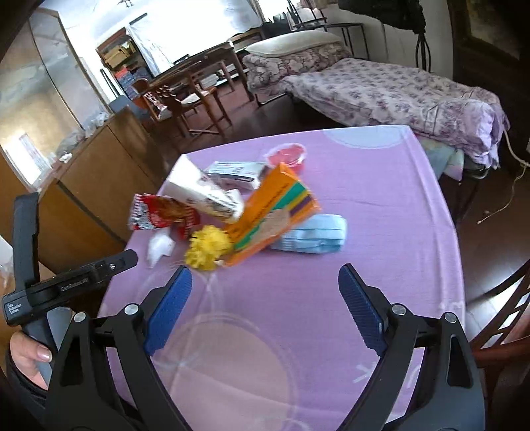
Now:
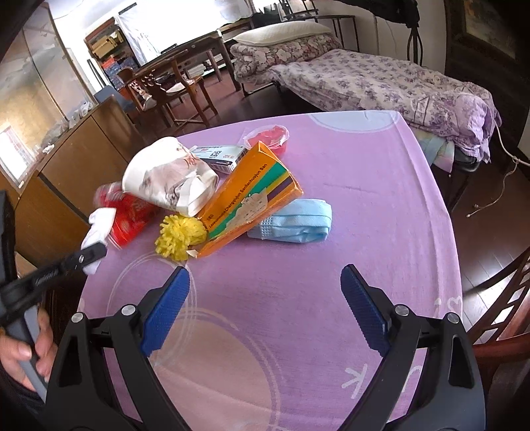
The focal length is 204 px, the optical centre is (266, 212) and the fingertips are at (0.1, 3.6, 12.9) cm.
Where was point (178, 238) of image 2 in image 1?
[208, 252]
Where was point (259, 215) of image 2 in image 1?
[282, 229]
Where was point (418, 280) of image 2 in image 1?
[423, 286]
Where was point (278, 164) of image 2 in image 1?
[298, 184]
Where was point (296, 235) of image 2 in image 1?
[314, 247]
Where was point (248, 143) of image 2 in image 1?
[268, 160]
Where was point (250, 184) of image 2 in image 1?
[273, 201]
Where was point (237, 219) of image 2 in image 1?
[262, 232]
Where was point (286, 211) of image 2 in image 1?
[306, 225]
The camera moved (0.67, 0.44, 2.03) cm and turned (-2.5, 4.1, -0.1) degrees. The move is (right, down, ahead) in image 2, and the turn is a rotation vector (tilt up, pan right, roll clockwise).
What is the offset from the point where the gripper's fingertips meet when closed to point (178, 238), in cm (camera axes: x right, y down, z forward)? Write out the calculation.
In image 1: (208, 252)
Lens distortion: too large to triangulate
Depth ≈ 17.7 cm
Right of the camera ≈ -8.2 cm
Down from the camera ≈ 2.4 cm
Offset = (right, down, depth) − fingertips = (-8.2, 2.4, 17.7) − (0.1, 3.6, 12.9) = (-8.3, -1.2, 4.8) cm
Is that point where the fingertips would close? no
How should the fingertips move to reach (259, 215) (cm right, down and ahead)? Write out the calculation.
In image 1: (282, 229)
Lens distortion: small
With the camera's turn undone = (282, 229) rotated by (2.5, -4.1, 0.1) degrees = (267, 220)
Disparity in x = 267 − 259 = 8 px, too small to triangulate
Depth ≈ 15.0 cm
Right of the camera = (x − centre x) × depth ÷ focal length = (259 − 266) × 15.0 ÷ 204 = -0.5 cm
Down from the camera = (y − centre y) × depth ÷ focal length = (215 − 212) × 15.0 ÷ 204 = 0.2 cm
Offset = (right, down, depth) − fingertips = (-0.5, 0.2, 15.0) − (0.1, 3.6, 12.9) = (-0.6, -3.4, 2.1) cm
Is that point where the fingertips would close? no
